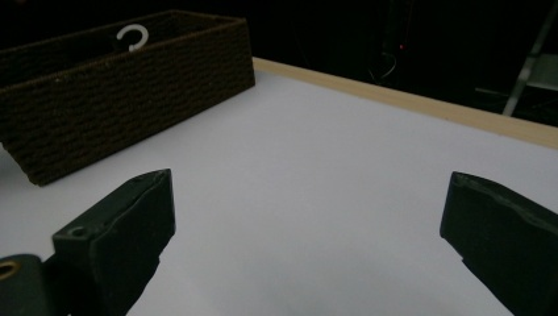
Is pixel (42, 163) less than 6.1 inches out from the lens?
no
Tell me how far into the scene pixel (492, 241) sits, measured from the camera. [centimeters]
about 7.1 centimeters
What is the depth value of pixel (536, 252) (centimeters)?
about 6.0 centimeters
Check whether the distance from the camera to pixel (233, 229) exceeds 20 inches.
no
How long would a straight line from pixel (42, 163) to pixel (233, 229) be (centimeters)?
about 26.6 centimeters
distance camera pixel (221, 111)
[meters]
about 0.488 meters
